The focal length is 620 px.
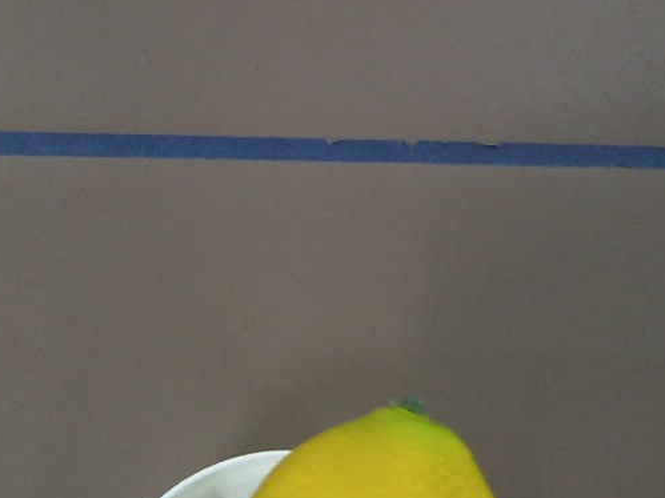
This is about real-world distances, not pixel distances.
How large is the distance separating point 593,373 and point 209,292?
15.6cm

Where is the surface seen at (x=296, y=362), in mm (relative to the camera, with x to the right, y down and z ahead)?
(-14, 45, 243)

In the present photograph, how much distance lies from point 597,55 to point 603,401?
5.66 inches

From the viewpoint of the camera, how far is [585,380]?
0.819ft

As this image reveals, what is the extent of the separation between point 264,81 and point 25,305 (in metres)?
0.132

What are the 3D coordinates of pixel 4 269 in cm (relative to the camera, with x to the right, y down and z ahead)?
(-13.1, 0.8, 24.0)

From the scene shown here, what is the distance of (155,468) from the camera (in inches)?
9.22

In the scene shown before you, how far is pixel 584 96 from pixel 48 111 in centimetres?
22.2

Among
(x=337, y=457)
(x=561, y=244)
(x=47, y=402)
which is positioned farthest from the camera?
(x=561, y=244)

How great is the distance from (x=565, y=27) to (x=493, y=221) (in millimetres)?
90

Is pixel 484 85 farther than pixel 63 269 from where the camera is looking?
Yes

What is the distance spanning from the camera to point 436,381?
246 mm

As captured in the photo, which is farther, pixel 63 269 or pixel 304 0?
pixel 304 0

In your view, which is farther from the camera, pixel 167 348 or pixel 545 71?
pixel 545 71

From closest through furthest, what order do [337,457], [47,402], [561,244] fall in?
[337,457] < [47,402] < [561,244]

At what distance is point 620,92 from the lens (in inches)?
10.52

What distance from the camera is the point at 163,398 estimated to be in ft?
0.781

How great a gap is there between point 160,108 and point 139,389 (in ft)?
0.375

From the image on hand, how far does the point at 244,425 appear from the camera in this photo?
0.239 metres

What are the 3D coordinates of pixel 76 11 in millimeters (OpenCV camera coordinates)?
(-107, -100, 256)

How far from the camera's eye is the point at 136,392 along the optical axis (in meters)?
0.238

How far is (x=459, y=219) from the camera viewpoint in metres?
0.256

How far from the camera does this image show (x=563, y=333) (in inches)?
9.92
